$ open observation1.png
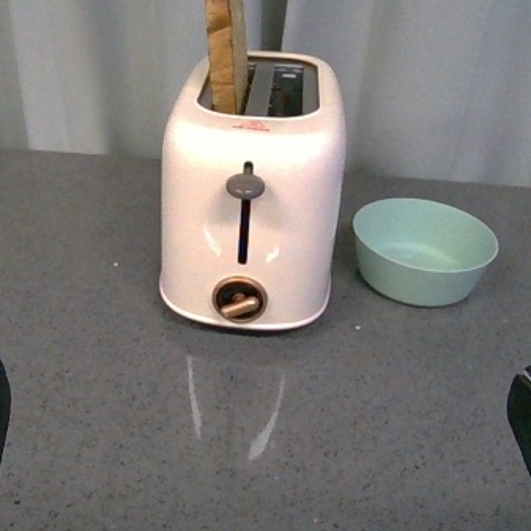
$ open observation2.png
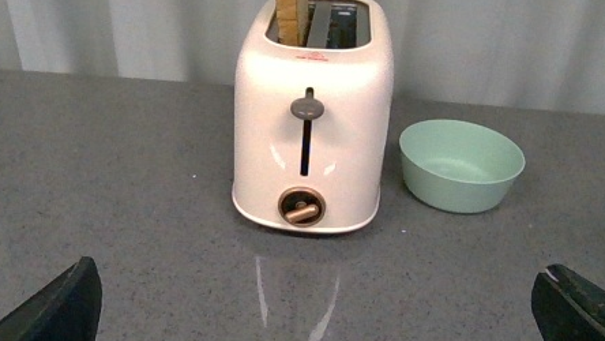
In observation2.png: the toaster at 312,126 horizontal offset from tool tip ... 1.1 inches right
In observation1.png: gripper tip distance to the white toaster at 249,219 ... 12.5 inches
